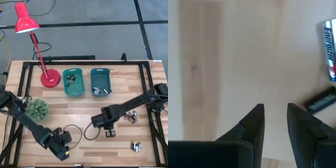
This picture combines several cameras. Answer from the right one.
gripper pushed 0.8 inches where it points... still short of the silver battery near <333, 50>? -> yes
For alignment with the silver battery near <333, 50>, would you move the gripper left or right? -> right
